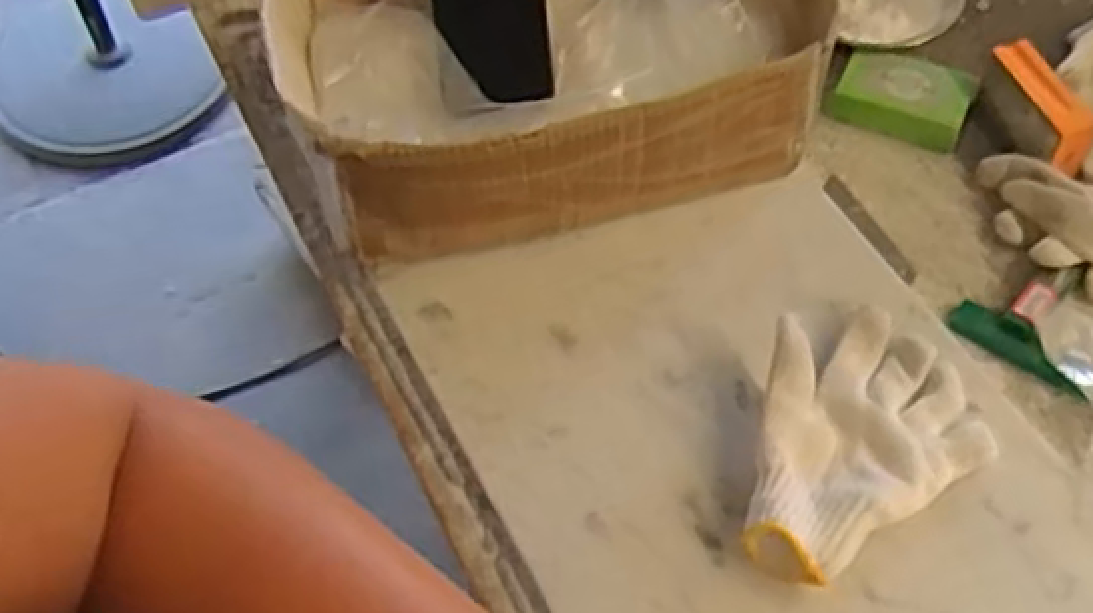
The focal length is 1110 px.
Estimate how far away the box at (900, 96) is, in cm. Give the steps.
Opposite edges: (836, 77), (966, 120)
True span: about 10.3 cm
Span in the image = sqrt((966 - 836)^2 + (120 - 77)^2) = 137 px
Depth = focal length * true span / span in the image = 1110 * 10.3 / 137 = 83.5 cm
